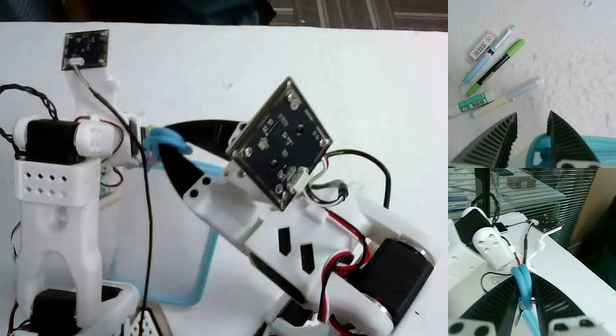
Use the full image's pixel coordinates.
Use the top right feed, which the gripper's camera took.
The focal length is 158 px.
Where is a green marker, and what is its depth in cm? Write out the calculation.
Position in the image: (497, 67)
Edges: (467, 95), (523, 39)
Size in pixels = √((523 − 467)² + (95 − 39)²) = 79 px
True size ≈ 14.3 cm
Depth = focal length × true size ÷ size in pixels = 158 × 14.3 ÷ 79 = 28.6 cm
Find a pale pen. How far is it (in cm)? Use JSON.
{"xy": [509, 96], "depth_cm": 29.1}
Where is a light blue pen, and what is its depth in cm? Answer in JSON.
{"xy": [488, 54], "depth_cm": 28.9}
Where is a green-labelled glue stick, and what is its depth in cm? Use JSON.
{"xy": [470, 104], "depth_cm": 27.1}
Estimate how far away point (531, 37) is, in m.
0.305
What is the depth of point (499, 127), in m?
0.111
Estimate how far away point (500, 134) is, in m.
0.104
